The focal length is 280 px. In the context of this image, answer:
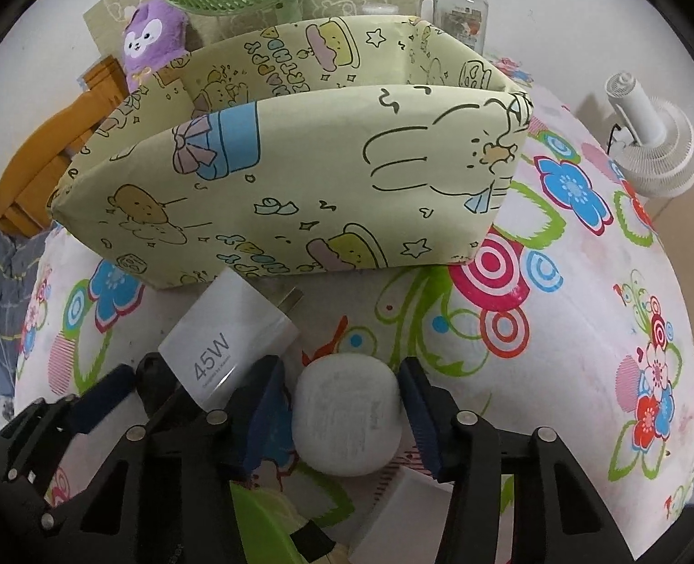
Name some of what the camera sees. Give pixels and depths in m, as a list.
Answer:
- white earbud case [346, 418]: 0.098 m
- pale green fabric bin [298, 180]: 0.082 m

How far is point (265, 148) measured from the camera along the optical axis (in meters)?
0.069

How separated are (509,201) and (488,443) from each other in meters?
0.158

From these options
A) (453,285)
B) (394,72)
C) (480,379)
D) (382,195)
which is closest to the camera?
(382,195)

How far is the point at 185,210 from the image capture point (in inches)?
3.37

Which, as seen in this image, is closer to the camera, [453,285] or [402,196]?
[402,196]

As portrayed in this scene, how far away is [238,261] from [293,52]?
15.6 centimetres

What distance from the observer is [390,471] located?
0.103 metres

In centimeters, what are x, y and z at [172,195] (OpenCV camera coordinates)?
(-5.8, -2.9, 7.7)

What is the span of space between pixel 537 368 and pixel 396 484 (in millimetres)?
90

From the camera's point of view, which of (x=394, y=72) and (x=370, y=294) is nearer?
(x=370, y=294)

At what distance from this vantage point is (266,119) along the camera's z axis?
62 mm

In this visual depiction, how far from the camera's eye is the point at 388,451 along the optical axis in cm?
9.5

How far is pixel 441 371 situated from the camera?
122mm

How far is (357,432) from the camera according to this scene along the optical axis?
9.6 cm

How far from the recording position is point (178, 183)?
73mm

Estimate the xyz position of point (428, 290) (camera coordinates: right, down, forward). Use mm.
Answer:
(42, 4, 140)

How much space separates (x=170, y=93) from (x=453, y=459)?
0.262 m
